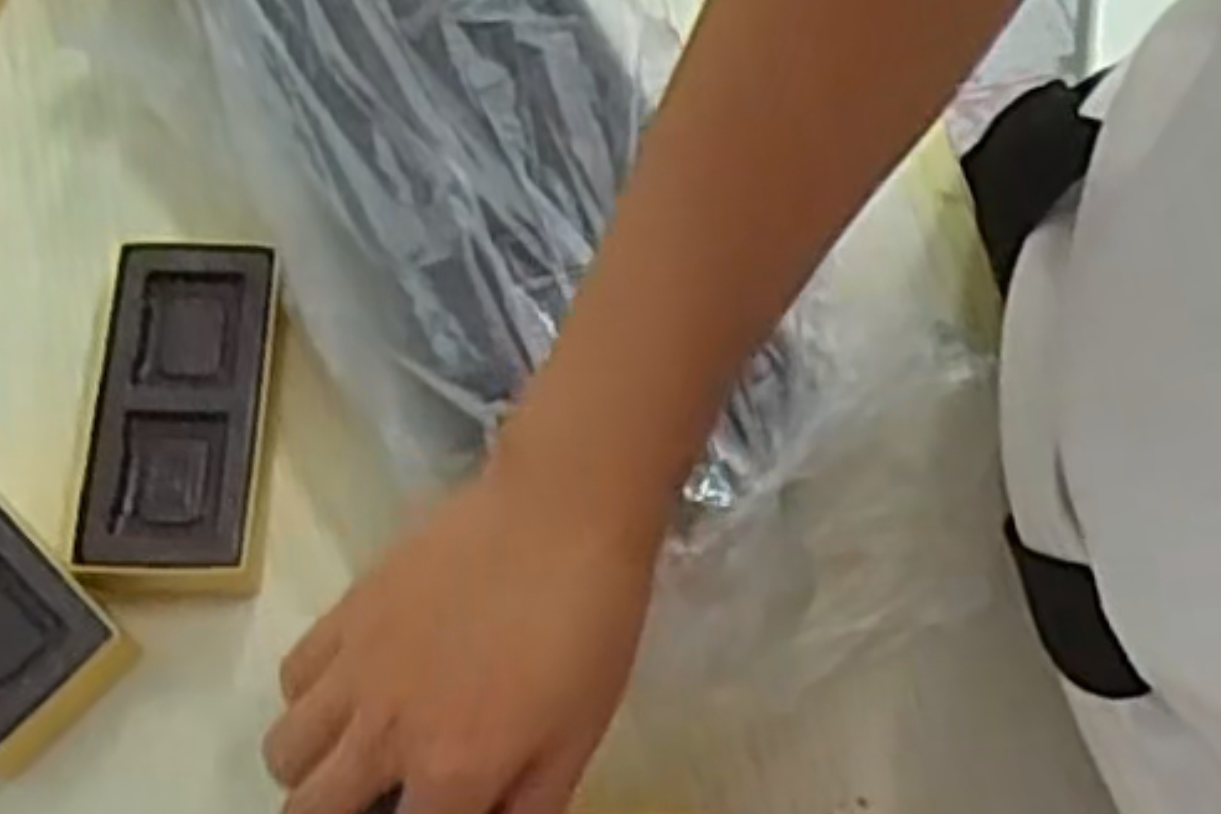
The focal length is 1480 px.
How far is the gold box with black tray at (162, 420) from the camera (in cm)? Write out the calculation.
Edges: (193, 243), (158, 596)
Physical span ≈ 11.8 cm
Apparent span = √((193 − 158)² + (596 − 243)²) = 355 px
Distance from the camera = focal length × physical span / apparent span = 1480 × 11.8 / 355 = 49.2 cm
